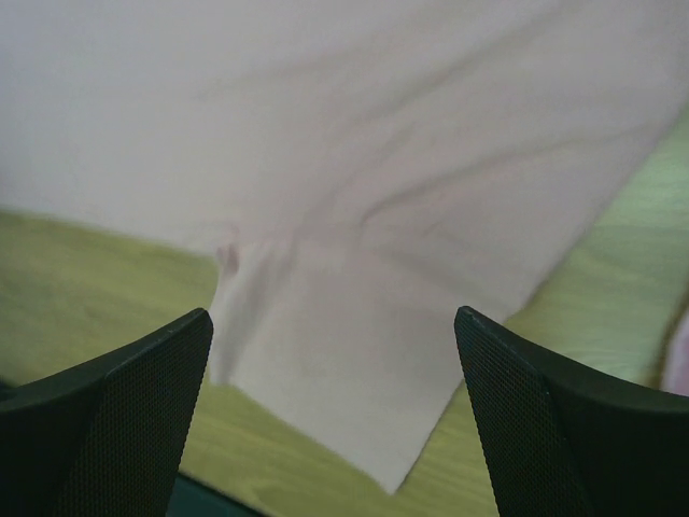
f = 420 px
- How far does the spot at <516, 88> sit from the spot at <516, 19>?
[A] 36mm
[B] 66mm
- [A]
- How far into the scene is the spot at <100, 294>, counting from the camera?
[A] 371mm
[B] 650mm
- [A]
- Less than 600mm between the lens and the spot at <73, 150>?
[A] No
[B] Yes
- [B]
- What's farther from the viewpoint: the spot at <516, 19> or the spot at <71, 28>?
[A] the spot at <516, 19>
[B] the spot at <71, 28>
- [B]
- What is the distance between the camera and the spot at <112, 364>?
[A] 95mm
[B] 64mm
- [A]
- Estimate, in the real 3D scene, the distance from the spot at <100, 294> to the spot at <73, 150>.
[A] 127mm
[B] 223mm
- [A]
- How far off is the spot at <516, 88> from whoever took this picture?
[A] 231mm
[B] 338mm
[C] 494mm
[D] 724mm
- [A]
